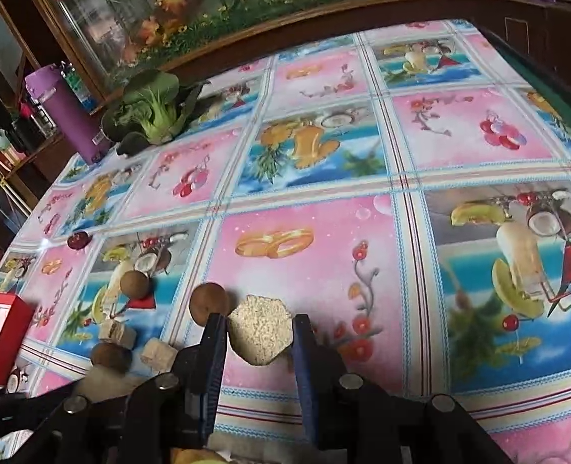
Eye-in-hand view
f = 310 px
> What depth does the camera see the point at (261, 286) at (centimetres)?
roughly 18.0 centimetres
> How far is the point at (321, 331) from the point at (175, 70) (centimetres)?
roughly 129.5 centimetres
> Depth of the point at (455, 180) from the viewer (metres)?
roughly 0.186 metres
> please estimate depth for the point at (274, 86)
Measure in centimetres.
roughly 38.9 centimetres
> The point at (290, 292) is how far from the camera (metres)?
roughly 0.171 metres
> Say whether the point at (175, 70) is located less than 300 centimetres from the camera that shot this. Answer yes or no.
yes
